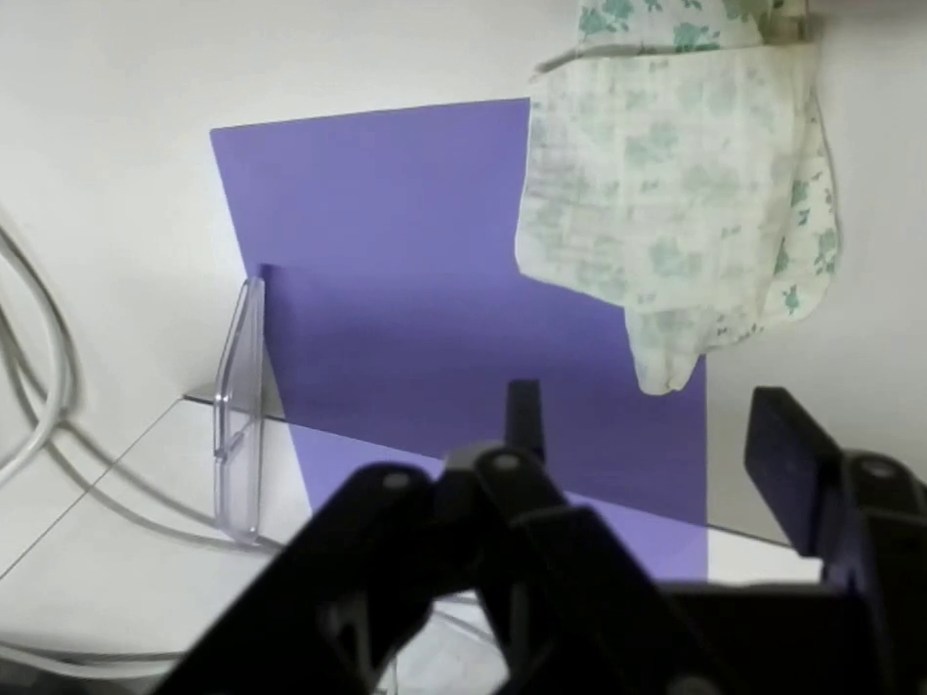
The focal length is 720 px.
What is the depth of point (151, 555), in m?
0.506
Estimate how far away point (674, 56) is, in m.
0.343
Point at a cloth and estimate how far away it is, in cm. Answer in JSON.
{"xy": [678, 219], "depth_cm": 35.4}
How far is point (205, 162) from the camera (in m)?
0.389
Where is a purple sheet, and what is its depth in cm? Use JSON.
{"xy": [374, 195], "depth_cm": 38.8}
